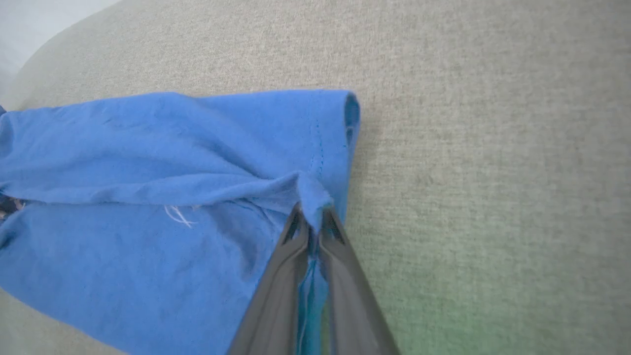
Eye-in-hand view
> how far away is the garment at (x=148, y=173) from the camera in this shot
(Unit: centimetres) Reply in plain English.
From the viewpoint of this photo, the garment at (x=148, y=173) is 14.6 centimetres away.
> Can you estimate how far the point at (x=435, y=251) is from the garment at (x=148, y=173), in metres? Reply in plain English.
The distance separating the garment at (x=148, y=173) and the point at (x=435, y=251) is roughly 0.159 metres.
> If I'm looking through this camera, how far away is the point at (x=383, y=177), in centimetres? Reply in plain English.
The camera is separated from the point at (x=383, y=177) by 10.8 centimetres.
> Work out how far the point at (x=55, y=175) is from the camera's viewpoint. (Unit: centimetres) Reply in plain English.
Measured from the camera, the point at (x=55, y=175) is 17.5 centimetres away.
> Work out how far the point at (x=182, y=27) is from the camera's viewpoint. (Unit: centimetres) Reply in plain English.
Along the camera's viewing axis, the point at (x=182, y=27) is 21.4 centimetres out.
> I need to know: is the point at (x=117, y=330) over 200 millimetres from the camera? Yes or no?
No.
